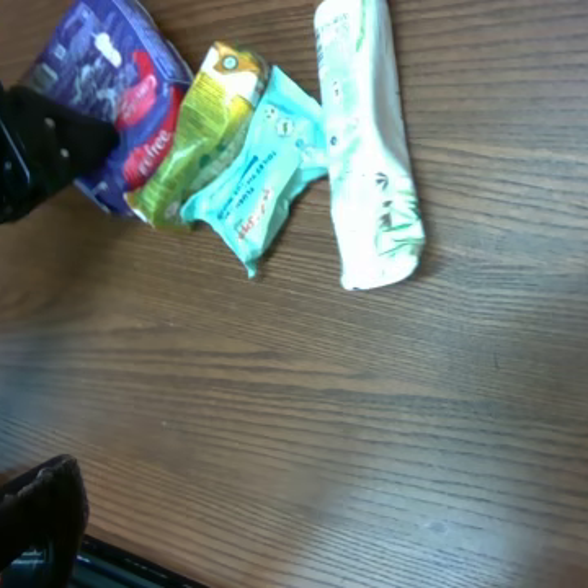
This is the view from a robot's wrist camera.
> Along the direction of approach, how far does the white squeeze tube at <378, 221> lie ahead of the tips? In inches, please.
9.4 in
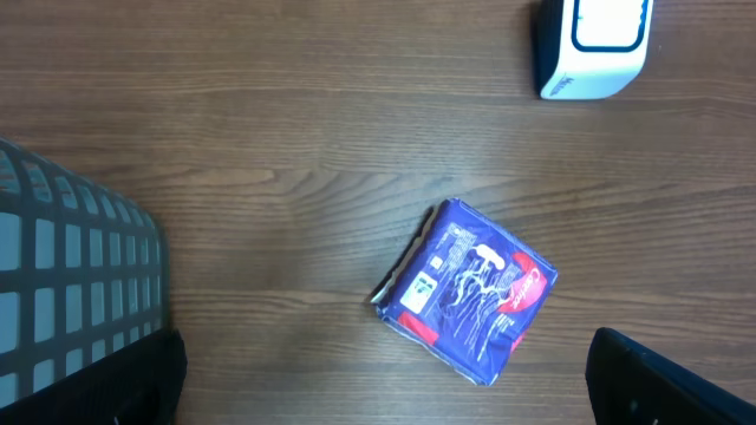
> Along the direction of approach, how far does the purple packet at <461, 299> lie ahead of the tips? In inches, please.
7.8 in
